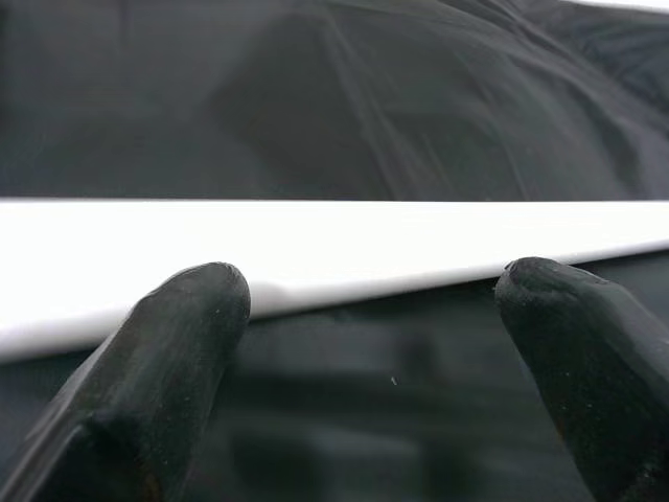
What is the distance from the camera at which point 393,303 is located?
143mm

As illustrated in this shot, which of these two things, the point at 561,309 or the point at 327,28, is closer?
the point at 561,309

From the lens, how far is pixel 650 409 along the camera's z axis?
0.189 ft

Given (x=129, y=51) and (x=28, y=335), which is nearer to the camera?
(x=28, y=335)

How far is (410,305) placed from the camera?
0.144m

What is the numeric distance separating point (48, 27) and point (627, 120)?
0.387m

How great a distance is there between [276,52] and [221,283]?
0.222m

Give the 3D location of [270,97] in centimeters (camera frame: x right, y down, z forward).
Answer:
(-3.6, -8.1, 22.5)

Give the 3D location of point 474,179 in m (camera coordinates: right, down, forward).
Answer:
(0.071, -0.037, 0.221)

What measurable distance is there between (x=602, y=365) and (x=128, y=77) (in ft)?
0.735

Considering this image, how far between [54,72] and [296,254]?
0.503ft

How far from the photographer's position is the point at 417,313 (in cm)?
14.3

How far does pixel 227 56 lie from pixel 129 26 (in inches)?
2.26

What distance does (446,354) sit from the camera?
0.457ft

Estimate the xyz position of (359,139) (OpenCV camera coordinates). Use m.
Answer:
(0.011, -0.057, 0.219)

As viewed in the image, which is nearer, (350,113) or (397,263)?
(397,263)

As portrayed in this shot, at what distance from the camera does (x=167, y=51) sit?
0.232 metres

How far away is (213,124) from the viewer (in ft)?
0.636

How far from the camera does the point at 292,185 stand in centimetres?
17.9

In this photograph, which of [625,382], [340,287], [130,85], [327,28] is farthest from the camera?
[327,28]

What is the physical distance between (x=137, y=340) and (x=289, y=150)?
14.5 centimetres

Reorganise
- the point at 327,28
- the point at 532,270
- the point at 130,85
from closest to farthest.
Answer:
the point at 532,270
the point at 130,85
the point at 327,28

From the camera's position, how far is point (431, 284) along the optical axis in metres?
0.146
